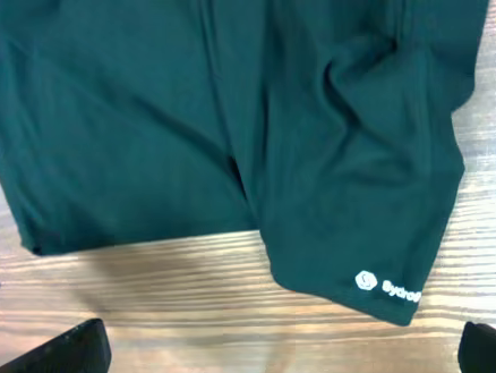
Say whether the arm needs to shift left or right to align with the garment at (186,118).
left
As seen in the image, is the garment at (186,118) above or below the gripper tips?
above
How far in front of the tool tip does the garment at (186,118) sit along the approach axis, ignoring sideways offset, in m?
0.282 meters
